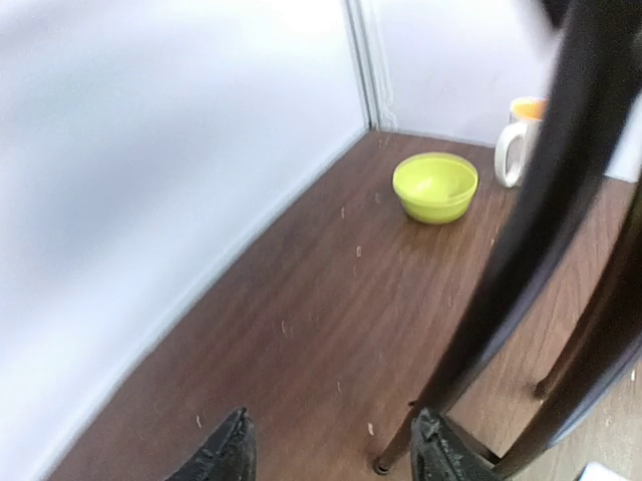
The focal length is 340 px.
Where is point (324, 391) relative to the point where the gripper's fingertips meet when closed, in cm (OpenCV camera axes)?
(-0.6, 8.4, 21.7)

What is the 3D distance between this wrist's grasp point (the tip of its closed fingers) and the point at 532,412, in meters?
0.255

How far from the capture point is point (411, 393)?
29.1 centimetres

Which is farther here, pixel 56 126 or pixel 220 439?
pixel 56 126

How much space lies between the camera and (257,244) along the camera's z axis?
48.9cm

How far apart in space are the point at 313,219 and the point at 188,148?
208mm

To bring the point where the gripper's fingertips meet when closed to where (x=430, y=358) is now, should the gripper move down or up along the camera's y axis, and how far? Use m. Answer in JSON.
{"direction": "down", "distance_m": 0.053}

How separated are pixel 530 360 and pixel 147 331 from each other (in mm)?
463

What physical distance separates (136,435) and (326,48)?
67.0cm

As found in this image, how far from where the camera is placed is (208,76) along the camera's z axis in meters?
0.390

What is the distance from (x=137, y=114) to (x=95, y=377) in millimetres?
338

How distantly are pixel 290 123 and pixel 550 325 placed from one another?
0.480 m

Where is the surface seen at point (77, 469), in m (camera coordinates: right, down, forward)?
(-0.307, 0.266, 0.271)

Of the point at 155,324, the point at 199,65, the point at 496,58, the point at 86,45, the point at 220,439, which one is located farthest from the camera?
the point at 496,58

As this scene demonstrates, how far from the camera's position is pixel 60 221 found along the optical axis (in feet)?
0.947

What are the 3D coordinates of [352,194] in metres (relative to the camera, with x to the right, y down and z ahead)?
(0.036, -0.088, 0.525)

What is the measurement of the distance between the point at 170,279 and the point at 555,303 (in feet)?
1.576

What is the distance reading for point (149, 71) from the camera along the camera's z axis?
0.325m

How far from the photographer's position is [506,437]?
0.236 metres

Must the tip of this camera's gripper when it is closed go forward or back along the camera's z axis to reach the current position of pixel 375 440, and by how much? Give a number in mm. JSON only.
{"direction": "forward", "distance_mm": 172}

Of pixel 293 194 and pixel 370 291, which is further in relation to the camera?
pixel 293 194

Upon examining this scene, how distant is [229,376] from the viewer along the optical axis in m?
0.341

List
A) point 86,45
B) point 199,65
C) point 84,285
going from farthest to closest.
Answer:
point 199,65, point 84,285, point 86,45

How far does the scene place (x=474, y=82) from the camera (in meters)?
0.540

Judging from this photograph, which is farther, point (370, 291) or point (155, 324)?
point (155, 324)

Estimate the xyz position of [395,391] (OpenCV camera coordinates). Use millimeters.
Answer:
(62, 132, 295)

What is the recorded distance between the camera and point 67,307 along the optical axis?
311 millimetres
